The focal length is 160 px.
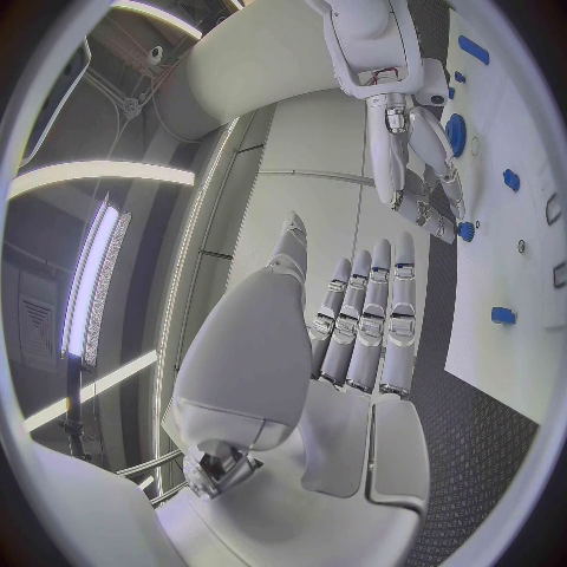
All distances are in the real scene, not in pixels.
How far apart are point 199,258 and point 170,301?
0.525 metres

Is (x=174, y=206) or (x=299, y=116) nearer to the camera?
(x=299, y=116)

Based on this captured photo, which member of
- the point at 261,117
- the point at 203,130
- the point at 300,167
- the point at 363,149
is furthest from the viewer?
the point at 261,117

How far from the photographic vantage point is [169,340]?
1.546 m

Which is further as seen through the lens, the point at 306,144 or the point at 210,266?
the point at 210,266

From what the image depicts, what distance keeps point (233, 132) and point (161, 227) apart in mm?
1319

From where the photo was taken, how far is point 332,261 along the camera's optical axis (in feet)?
3.125

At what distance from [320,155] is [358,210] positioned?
0.462 metres

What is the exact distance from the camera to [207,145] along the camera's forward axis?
1.459 metres

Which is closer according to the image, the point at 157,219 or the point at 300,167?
the point at 300,167

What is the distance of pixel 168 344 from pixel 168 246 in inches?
35.50

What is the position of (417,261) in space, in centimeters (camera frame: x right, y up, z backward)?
(76.6, 10.6, -74.4)

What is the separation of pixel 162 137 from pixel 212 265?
4.612 ft

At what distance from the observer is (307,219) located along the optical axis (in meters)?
1.042

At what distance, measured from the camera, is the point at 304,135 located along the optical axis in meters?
1.101

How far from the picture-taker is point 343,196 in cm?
95.6

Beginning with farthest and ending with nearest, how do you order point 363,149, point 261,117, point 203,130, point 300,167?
point 261,117
point 203,130
point 300,167
point 363,149

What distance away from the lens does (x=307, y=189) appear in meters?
1.059

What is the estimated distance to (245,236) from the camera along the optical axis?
124.1 centimetres

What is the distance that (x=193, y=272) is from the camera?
169.3cm

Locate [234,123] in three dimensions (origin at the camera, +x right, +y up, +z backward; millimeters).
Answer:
(-657, 1648, -1602)

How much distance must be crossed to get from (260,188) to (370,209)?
85.4cm

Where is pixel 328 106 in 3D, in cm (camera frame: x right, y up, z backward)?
(36.9, 121.9, -102.7)
